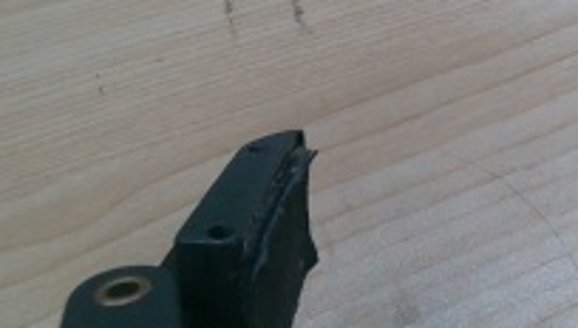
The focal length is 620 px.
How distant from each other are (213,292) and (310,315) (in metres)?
0.08

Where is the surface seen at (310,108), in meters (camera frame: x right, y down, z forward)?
(0.007, -0.016, 0.177)

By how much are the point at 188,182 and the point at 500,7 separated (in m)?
0.11

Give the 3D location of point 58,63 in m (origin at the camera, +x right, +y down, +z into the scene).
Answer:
(-0.072, -0.032, 0.209)

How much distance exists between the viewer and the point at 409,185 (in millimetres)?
157

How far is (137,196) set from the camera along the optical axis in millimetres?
175

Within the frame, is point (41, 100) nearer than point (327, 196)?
No

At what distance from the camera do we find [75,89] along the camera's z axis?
201 mm

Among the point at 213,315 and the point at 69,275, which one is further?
the point at 69,275

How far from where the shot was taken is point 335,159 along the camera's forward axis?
0.17 metres

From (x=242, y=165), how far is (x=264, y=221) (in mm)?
14

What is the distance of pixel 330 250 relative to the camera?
153mm

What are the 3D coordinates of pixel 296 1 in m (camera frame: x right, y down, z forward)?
(0.003, -0.053, 0.200)

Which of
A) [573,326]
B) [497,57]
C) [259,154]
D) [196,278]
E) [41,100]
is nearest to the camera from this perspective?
[196,278]

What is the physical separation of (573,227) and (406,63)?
68mm

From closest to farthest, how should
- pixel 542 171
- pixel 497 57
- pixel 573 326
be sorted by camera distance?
pixel 573 326 < pixel 542 171 < pixel 497 57

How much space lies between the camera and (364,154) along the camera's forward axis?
0.541 feet

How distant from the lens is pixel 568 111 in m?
0.16

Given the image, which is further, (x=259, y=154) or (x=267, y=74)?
(x=267, y=74)

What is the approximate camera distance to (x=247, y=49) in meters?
0.19

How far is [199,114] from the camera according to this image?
0.18m
